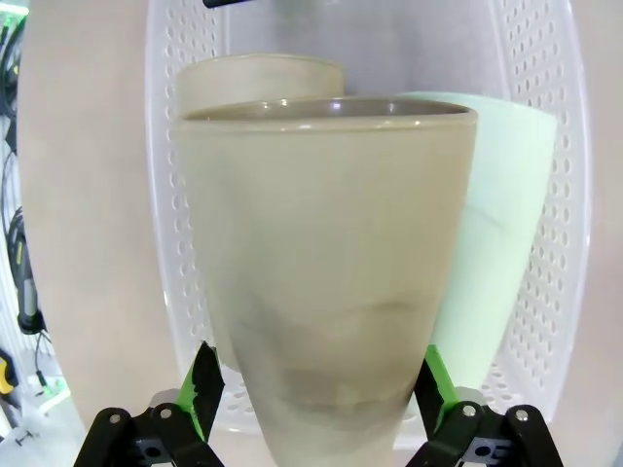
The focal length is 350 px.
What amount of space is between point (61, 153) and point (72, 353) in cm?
20.6

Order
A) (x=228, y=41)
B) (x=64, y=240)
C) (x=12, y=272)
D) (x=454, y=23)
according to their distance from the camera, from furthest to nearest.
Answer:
1. (x=12, y=272)
2. (x=64, y=240)
3. (x=228, y=41)
4. (x=454, y=23)

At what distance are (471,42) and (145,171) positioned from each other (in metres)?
0.242

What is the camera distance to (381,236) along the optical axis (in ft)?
0.245

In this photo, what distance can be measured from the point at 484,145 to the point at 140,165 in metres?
0.229

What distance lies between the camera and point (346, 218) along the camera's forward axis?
0.072 meters

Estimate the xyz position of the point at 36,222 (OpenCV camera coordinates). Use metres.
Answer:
(-0.277, -0.022, 0.273)

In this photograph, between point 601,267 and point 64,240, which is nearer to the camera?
point 601,267

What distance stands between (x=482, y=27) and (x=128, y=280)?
12.62 inches

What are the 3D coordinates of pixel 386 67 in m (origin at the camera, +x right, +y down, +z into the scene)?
(0.044, -0.108, 0.194)

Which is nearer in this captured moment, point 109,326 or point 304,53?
point 304,53

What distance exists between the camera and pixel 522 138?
11.4cm

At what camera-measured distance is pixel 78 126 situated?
24.2 cm

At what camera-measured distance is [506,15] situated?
16.7 centimetres

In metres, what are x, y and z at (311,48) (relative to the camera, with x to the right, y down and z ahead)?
(-0.002, -0.123, 0.199)

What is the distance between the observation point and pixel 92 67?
0.228 metres

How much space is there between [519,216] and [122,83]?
0.908 feet

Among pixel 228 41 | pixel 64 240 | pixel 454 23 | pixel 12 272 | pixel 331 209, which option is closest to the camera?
pixel 331 209

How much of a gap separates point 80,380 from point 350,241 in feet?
1.268

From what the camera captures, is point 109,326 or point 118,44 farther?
point 109,326

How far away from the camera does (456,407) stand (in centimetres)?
9.0

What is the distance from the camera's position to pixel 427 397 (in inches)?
4.21

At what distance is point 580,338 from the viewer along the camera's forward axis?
0.208 metres
